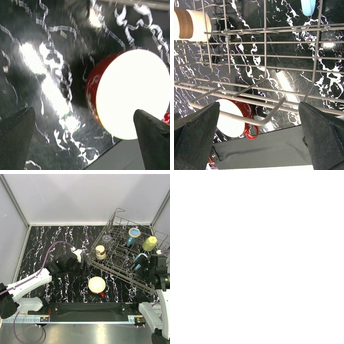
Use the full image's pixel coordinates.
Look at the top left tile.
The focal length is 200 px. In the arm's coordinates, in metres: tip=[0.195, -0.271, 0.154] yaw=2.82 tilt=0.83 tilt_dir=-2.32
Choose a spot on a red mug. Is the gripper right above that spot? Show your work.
Red mug: at (130, 93)
Where the gripper would land: (42, 89)
Error right in the image ≈ 0.088 m
Error up in the image ≈ 0.001 m
Image right, in the arm's axes = (cos(yaw), sin(yaw)) = (cos(2.82), sin(2.82)) = (-0.949, 0.316)
Image up, in the arm's axes = (-sin(yaw), cos(yaw)) = (-0.316, -0.949)
Move = error right × image right + error up × image up = 0.088 × (-0.949, 0.316) + 0.001 × (-0.316, -0.949) = (-0.084, 0.027) m
Goal = tip + move = (0.195, -0.271) + (-0.084, 0.027) = (0.111, -0.244) m
Length of the move = √((-0.084)² + 0.027²) = 0.088 m
Lined up (within 0.02 m)? 0.088 ≥ 0.02, so no
